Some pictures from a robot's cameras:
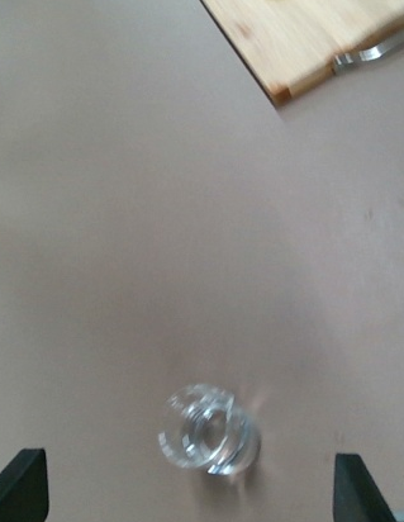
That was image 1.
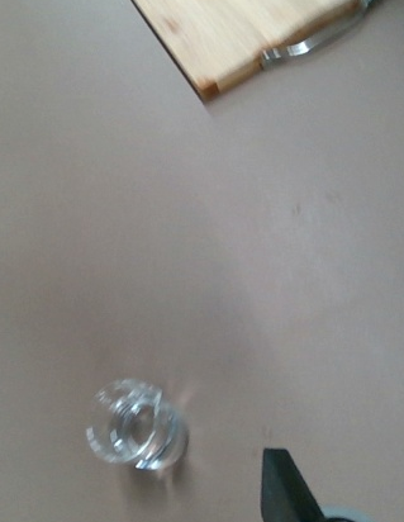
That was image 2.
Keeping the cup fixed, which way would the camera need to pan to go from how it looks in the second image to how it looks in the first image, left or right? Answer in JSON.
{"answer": "left"}
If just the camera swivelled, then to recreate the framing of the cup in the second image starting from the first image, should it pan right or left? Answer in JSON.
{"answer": "right"}
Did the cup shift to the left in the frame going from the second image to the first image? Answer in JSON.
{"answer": "no"}
